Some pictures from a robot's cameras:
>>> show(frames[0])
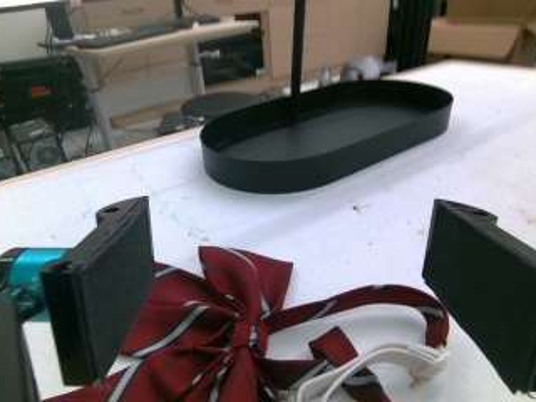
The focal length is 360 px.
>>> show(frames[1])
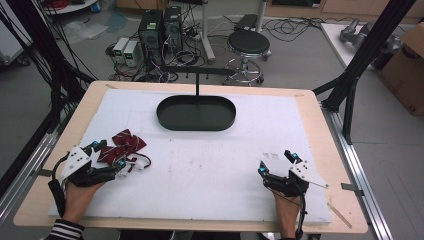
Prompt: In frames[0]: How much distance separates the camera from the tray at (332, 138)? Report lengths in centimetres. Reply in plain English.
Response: Approximately 40.8 cm.

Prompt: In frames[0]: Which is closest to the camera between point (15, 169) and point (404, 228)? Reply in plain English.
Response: That's point (404, 228).

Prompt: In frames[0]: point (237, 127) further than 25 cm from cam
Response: Yes.

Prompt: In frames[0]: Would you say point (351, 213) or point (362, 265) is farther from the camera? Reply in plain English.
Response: Point (351, 213), it's more distant.

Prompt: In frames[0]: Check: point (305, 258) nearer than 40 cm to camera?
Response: Yes.

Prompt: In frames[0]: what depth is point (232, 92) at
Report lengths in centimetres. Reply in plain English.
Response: It's roughly 145.7 cm from the lens.

